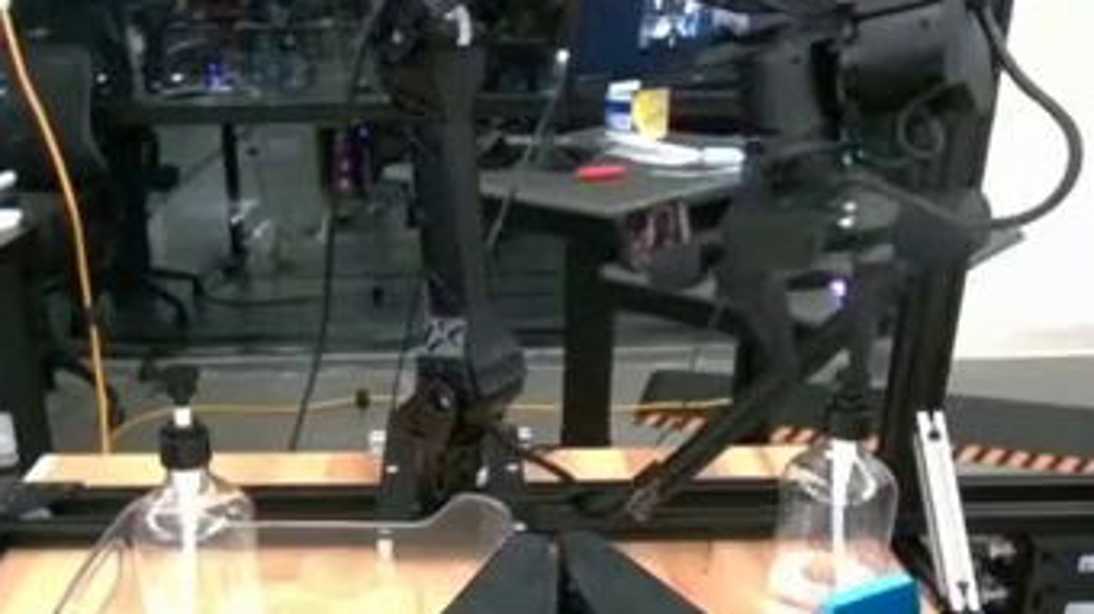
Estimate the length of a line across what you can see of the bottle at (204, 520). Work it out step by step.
True size: about 6.5 cm
Edges: (136, 528), (251, 516)
Apparent size = sqrt((251 - 136)^2 + (528 - 516)^2) = 116 px
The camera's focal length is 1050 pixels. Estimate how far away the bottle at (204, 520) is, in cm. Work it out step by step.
Distance from the camera = focal length * true size / apparent size = 1050 * 6.5 / 116 = 58.8 cm
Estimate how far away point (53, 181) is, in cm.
249.6
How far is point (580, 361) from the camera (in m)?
1.458
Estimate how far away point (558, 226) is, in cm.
137.2
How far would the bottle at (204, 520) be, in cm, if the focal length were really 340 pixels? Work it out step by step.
Distance from the camera = focal length * true size / apparent size = 340 * 6.5 / 116 = 19.1 cm
